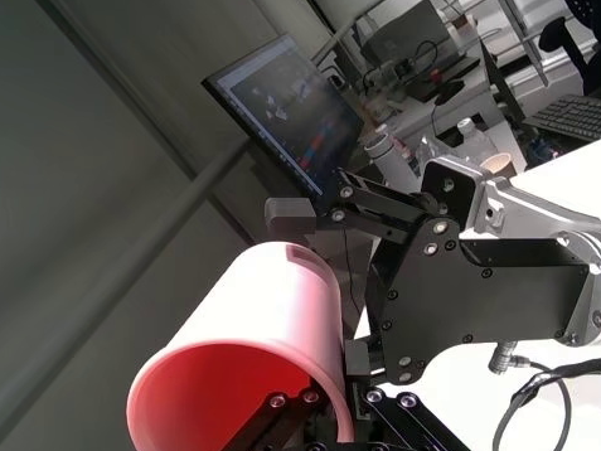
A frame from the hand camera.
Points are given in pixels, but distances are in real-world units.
Distance of the spot at (161,321) relative to the spot at (49,376)?

45.7 cm

Estimate the depth separation of the spot at (406,117) relative to the spot at (388,198).

133.9 cm

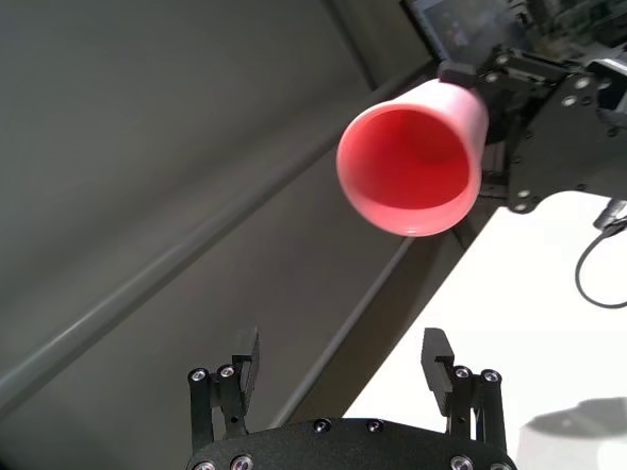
Distance of the spot at (480,368) relative to the spot at (575,52)?

149.3 cm

Estimate the depth separation of the spot at (575,52) relative to the spot at (333,296).

31.3 cm

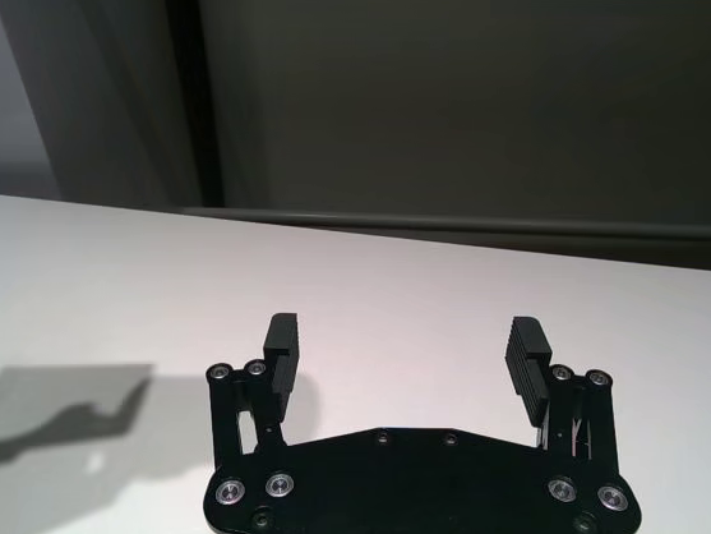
Distance of the spot at (190,305) relative to the spot at (23,433)?

13.3 cm

